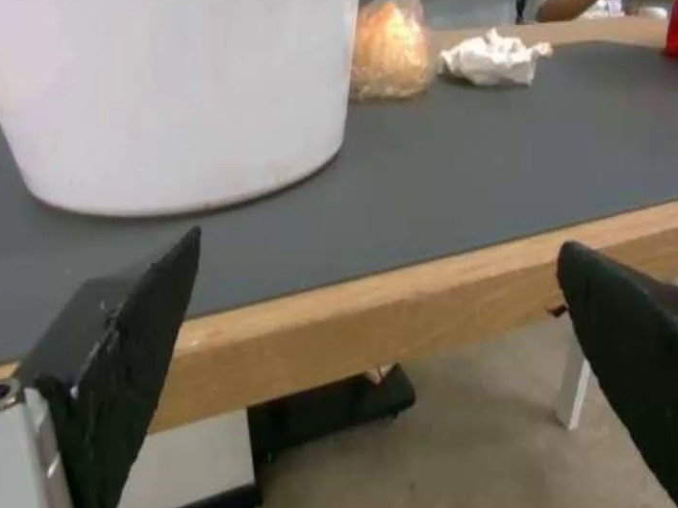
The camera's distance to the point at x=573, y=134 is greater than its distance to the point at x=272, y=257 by 12 cm.
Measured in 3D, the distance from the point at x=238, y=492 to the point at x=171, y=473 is 16 cm.
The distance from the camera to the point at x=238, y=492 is 109 cm.
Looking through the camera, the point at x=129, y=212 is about 22 cm away.
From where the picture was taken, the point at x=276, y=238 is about 21 cm away.
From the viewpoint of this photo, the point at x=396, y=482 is 112 cm away.
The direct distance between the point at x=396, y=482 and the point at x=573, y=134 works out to 94 cm.
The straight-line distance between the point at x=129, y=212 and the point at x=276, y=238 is 7 cm.
